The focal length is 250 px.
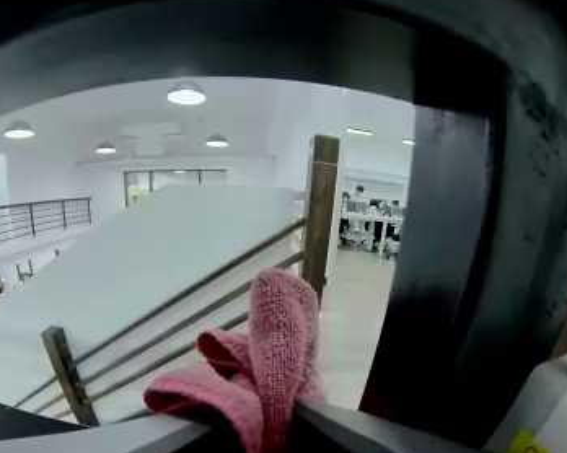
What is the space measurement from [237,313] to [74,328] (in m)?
1.227

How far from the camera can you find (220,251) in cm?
134.3

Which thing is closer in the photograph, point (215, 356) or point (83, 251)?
point (215, 356)

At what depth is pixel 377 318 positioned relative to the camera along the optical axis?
1.703 metres

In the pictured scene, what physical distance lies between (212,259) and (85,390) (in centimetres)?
161.1

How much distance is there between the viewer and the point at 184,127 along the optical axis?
5279mm

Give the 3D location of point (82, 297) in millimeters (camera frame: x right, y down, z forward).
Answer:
(-1337, 407, 1288)

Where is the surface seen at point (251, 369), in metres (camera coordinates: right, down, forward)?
(-0.012, 0.056, 0.085)

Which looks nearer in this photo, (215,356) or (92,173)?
(215,356)

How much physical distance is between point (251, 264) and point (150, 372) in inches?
41.59

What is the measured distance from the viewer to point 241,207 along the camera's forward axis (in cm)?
134.5

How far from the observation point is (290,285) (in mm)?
97

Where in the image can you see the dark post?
(450,251)

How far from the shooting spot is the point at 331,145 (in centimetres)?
124.0

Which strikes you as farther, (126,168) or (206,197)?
(126,168)

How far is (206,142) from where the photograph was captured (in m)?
5.632

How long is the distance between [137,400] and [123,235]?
1.244m

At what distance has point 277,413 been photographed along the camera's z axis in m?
0.071

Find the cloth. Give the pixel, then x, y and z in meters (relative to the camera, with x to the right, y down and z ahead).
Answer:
(269, 349), at (-0.005, 0.046, 0.084)
